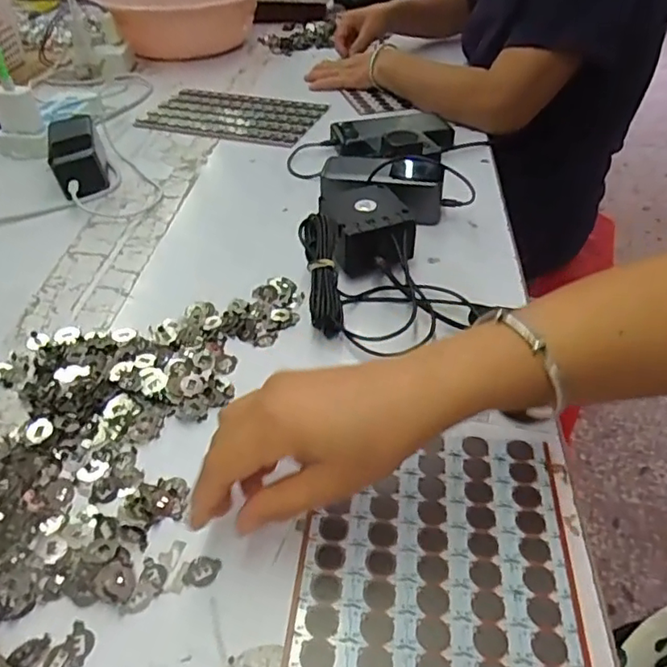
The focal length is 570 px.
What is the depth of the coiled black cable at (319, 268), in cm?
49.2
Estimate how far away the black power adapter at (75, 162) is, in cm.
69.3
